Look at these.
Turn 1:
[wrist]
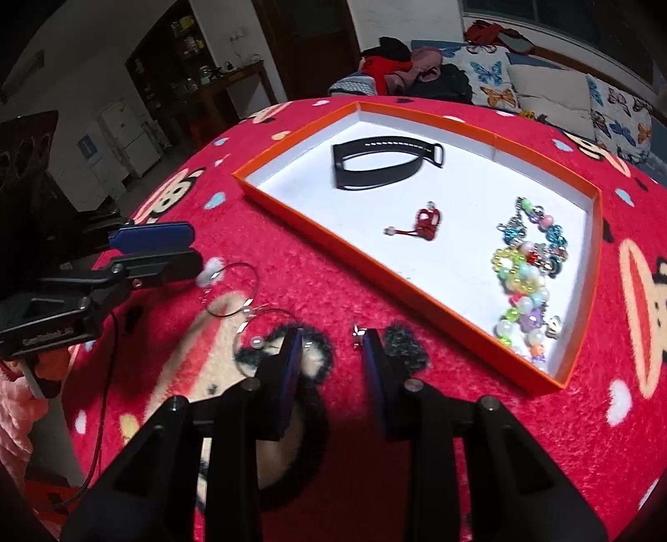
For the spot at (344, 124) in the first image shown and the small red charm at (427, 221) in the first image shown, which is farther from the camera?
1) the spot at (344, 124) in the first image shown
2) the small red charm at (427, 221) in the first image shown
1
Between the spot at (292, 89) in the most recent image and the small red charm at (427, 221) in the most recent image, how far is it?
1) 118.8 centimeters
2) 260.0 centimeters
2
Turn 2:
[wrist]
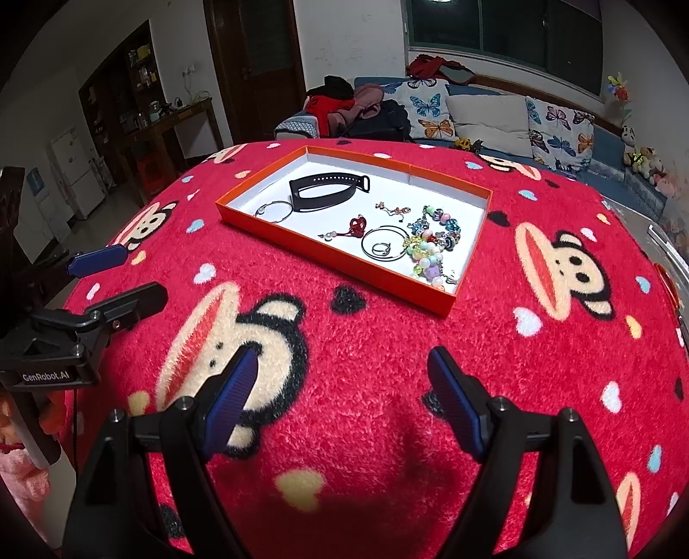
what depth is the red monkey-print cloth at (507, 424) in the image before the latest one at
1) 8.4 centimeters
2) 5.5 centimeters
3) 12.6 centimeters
2
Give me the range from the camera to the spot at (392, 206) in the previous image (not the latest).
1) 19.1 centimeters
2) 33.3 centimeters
1
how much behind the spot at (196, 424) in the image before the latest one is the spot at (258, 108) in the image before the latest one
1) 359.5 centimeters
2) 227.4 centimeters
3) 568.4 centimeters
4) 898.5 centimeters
2
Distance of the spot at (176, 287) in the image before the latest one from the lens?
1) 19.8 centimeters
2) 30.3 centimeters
1
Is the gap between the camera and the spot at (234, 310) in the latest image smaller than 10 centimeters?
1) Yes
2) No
2
